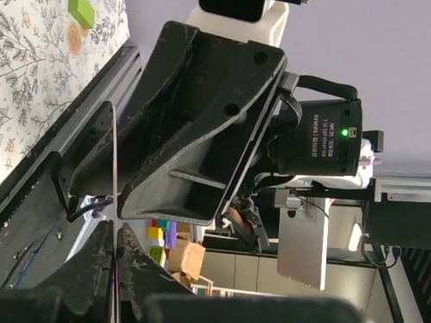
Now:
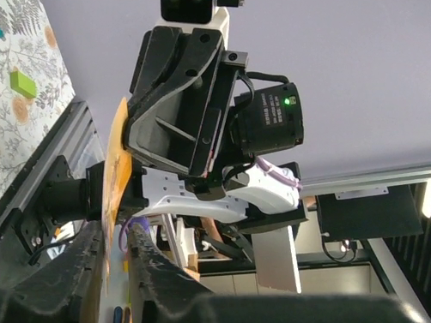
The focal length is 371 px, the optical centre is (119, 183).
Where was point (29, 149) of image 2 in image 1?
[77, 87]
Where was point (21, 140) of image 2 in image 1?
[70, 75]
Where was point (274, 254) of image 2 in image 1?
[302, 242]
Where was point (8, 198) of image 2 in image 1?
[47, 139]
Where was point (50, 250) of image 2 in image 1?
[83, 204]
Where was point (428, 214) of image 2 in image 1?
out of view
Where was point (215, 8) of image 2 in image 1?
moved
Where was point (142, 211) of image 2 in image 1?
hidden
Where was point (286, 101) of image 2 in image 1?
moved
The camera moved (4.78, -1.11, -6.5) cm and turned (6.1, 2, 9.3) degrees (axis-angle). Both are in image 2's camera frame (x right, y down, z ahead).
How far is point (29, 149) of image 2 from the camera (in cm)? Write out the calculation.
Same point in image 1: (77, 87)
Lens distortion: small
With the camera's turn undone = (77, 87) rotated by (-6.1, -2, -9.3) degrees = (53, 137)
Shift in x = 53 - 29 = 24 px
Pixels from centre = 53 - 119 = -66 px
Depth = (focal length * move right - pixels from centre * move ahead) / shift = (371 * 4.78 - (-66) * (-6.5)) / 24 = (1773.38 - 429) / 24 = 1344.38 / 24 = 56.0 cm
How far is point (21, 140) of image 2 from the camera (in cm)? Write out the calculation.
Same point in image 1: (70, 75)
Lens distortion: small
With the camera's turn undone = (70, 75) rotated by (-6.1, -2, -9.3) degrees = (45, 126)
Shift in x = 45 - 21 = 24 px
Pixels from centre = 45 - 119 = -74 px
Depth = (focal length * move right - pixels from centre * move ahead) / shift = (371 * 4.78 - (-74) * (-6.5)) / 24 = (1773.38 - 481) / 24 = 1292.38 / 24 = 53.8 cm
